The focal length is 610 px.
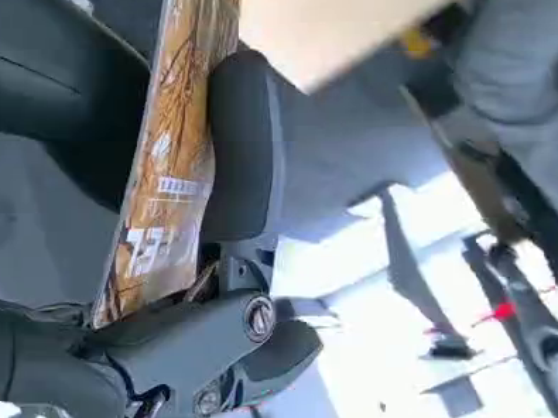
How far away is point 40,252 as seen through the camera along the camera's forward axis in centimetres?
99.5

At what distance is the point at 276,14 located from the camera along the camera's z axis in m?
0.453

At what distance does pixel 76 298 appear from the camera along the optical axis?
3.200 ft

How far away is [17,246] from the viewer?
1.029 metres

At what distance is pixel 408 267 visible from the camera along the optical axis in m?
3.520

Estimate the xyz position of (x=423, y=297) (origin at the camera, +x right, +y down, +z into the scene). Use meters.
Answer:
(0.764, 0.477, 3.464)

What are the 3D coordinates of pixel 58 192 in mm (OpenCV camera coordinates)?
(-399, -29, 1065)

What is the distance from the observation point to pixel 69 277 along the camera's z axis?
98.2 centimetres

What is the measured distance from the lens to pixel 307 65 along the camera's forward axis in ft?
1.756

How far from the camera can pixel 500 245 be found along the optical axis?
198.4 centimetres

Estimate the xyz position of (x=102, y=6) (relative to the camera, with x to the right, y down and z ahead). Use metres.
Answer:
(-0.421, -0.484, 1.401)

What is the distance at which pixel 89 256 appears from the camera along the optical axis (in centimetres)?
103.8
